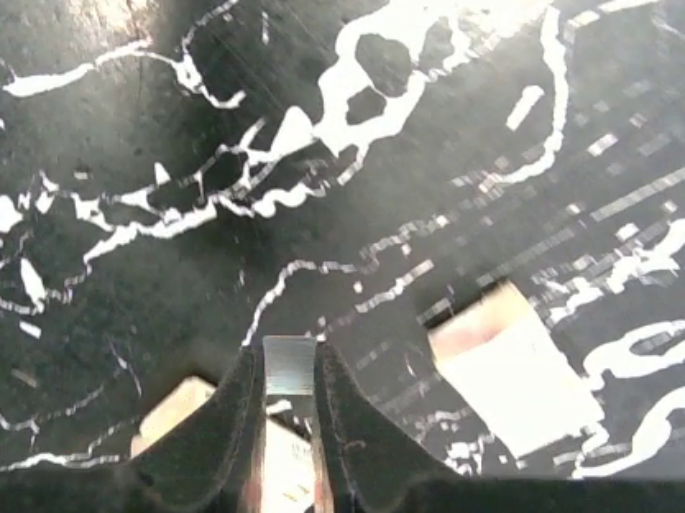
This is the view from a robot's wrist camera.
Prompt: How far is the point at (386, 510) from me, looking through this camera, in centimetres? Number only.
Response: 4.2

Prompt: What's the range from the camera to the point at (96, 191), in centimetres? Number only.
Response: 15.2

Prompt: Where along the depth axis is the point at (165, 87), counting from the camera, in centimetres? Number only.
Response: 14.0

